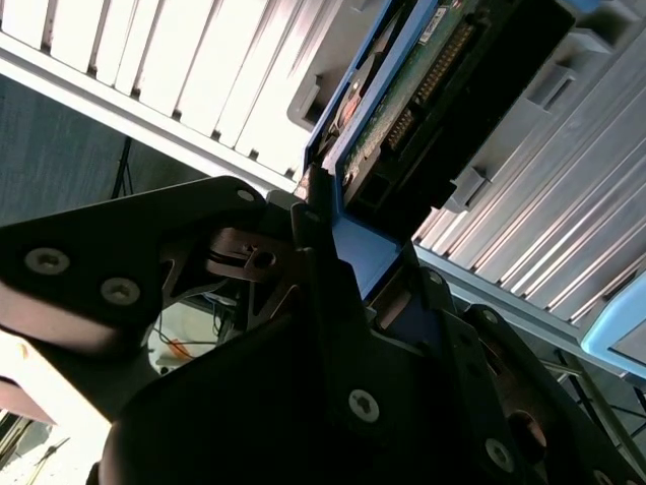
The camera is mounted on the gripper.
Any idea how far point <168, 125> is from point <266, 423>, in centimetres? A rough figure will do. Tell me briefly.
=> It comes to 38 cm.
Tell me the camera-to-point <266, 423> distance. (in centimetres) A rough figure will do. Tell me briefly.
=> Roughly 6 cm.
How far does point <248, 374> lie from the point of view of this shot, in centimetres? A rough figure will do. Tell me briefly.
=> Somewhere near 7 cm.
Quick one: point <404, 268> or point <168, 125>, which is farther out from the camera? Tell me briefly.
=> Point <168, 125>, I'd say.
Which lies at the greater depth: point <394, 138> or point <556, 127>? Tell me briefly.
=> Point <556, 127> is the farther one.
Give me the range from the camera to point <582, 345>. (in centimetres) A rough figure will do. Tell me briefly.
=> Close to 48 cm.
